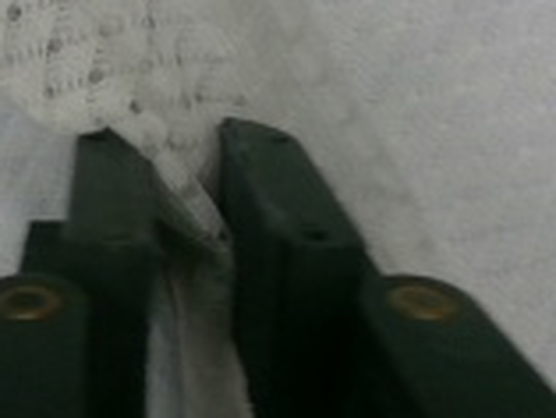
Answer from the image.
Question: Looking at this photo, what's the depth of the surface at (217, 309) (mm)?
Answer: Estimated at 92 millimetres.

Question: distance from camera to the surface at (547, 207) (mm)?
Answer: Maybe 122 millimetres.

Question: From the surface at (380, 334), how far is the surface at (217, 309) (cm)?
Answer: I get 2.7 centimetres.

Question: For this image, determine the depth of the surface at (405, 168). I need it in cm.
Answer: Somewhere near 11.8 centimetres.

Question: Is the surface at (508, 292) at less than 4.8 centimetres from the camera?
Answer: No.

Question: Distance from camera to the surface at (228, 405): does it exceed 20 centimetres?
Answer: No.

